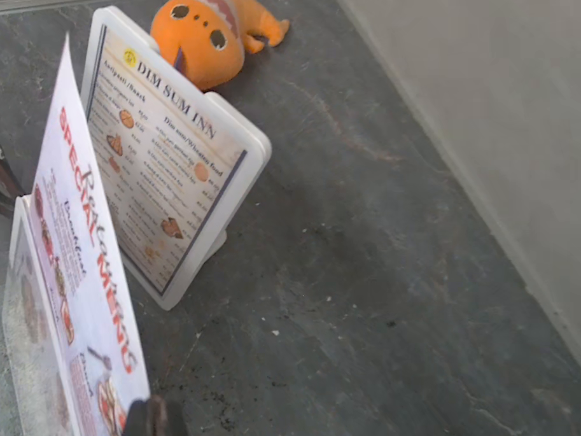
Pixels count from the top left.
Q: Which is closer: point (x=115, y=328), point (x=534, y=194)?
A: point (x=115, y=328)
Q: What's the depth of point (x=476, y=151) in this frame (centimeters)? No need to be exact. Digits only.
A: 61
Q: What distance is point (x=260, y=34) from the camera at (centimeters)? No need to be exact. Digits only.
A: 60
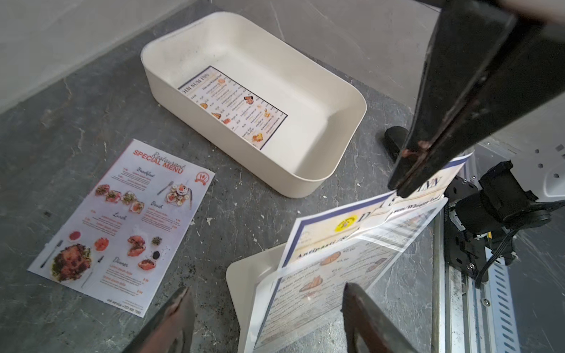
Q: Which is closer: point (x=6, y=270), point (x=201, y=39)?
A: point (x=6, y=270)
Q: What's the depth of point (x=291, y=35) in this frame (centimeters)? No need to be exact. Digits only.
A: 68
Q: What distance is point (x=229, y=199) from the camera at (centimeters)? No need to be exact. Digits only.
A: 37
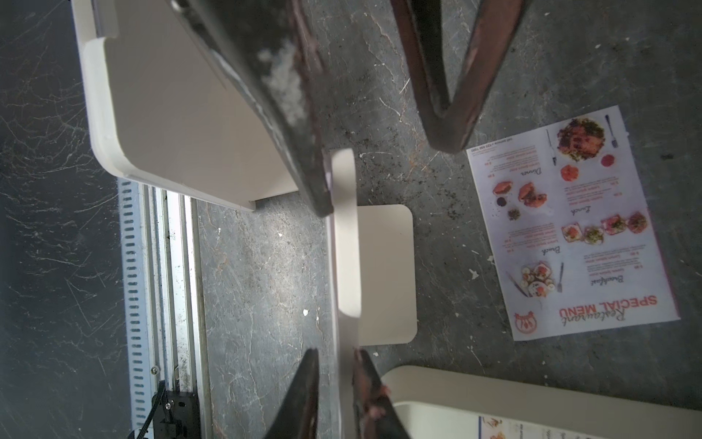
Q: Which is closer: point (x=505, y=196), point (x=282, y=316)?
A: point (x=505, y=196)
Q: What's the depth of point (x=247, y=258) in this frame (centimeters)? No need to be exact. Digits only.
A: 33
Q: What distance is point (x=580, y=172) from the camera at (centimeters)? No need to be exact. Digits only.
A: 25
